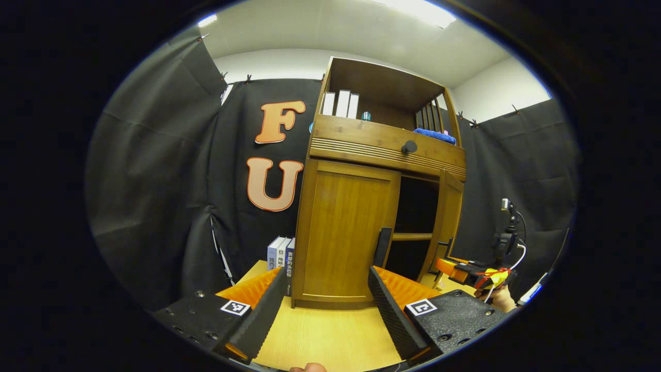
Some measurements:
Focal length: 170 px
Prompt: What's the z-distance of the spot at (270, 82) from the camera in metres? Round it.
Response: 0.86m

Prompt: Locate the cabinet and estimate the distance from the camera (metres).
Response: (382, 142), 0.44m

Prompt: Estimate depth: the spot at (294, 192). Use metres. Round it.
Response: 0.84m

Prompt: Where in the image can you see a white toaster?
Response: Not visible

